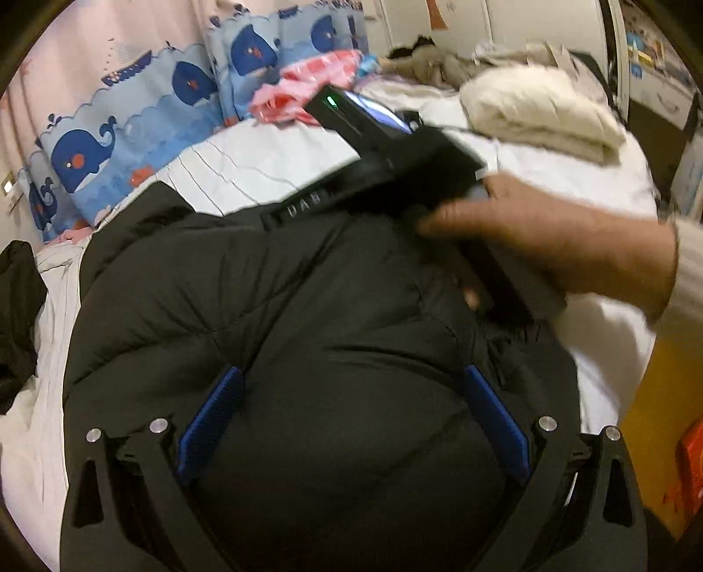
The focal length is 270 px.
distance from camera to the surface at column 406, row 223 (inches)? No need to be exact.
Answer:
6 inches.
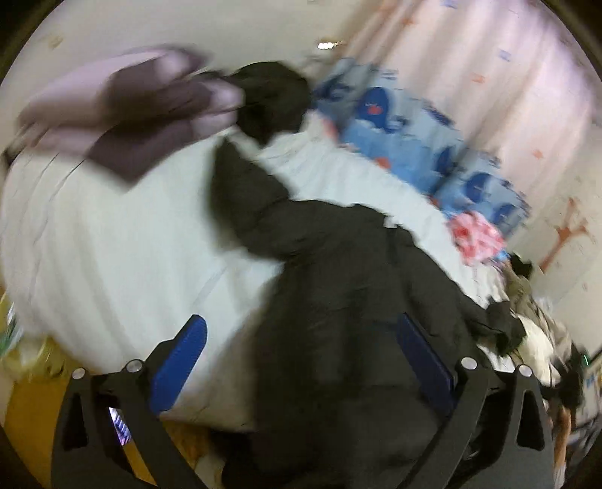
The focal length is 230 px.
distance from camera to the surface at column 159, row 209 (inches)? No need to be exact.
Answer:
10 inches.
